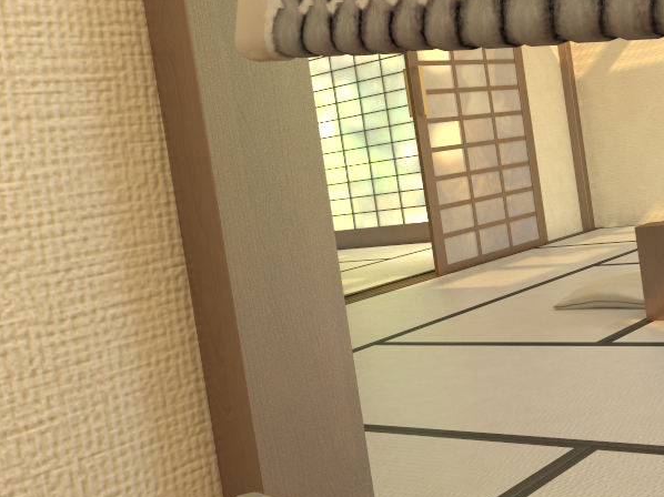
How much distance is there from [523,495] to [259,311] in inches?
40.2

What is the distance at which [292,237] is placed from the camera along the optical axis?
48.7 inches

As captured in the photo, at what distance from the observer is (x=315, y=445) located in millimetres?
1245

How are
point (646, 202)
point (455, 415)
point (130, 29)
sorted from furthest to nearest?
1. point (646, 202)
2. point (455, 415)
3. point (130, 29)

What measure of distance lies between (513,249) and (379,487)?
4.64 meters

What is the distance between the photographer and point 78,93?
1.11m

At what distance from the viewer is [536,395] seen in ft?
9.05

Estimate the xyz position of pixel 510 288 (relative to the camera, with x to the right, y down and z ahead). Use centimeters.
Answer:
(90, 21, 495)

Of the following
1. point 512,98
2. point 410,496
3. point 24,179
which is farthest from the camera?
point 512,98

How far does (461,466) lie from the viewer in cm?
224

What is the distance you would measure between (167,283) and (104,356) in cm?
12

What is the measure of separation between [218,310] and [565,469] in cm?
119

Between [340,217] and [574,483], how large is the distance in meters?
7.47

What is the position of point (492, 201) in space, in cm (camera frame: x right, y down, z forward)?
(107, -32, 652)

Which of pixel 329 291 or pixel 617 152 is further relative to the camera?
pixel 617 152

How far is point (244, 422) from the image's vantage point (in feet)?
3.86

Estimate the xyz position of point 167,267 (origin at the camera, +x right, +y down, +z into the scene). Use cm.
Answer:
(-20, 2, 119)

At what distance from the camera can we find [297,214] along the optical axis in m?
1.24

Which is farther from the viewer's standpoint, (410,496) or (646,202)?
(646,202)

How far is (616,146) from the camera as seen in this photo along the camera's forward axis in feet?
24.2

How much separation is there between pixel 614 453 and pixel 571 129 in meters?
5.66

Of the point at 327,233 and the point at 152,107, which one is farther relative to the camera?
the point at 327,233

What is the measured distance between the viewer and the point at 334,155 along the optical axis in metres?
9.35
